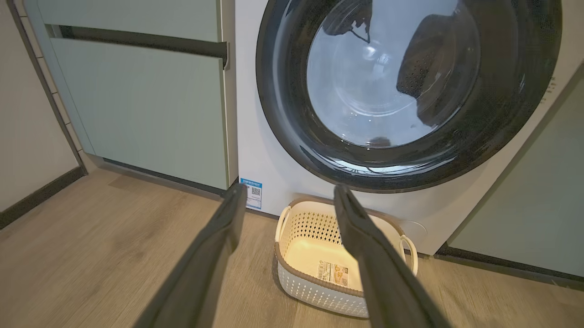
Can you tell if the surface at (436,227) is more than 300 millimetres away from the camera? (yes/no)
Yes
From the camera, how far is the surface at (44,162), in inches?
26.1
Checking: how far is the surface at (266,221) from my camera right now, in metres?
0.713
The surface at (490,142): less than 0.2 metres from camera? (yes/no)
No
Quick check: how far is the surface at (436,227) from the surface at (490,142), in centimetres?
27.5
